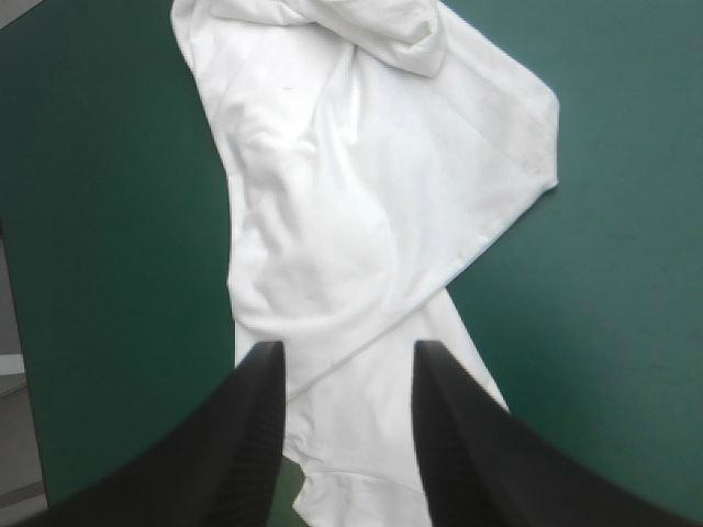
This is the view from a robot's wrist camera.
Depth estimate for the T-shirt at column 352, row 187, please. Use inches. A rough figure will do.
Roughly 16 in
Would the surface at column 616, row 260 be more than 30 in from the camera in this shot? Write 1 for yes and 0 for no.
0
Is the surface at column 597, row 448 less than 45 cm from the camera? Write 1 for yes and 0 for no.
1
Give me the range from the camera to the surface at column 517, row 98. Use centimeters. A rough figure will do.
Roughly 37 cm
